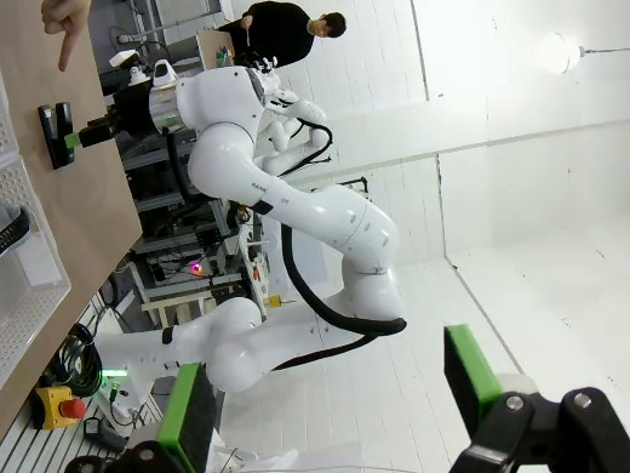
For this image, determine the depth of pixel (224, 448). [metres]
1.260 m

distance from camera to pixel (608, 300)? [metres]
2.884 m

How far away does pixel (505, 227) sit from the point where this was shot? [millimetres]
4031 mm

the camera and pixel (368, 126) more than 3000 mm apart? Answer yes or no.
Yes

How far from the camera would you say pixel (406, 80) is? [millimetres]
3426 mm

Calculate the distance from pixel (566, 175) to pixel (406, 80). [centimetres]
186.0 cm

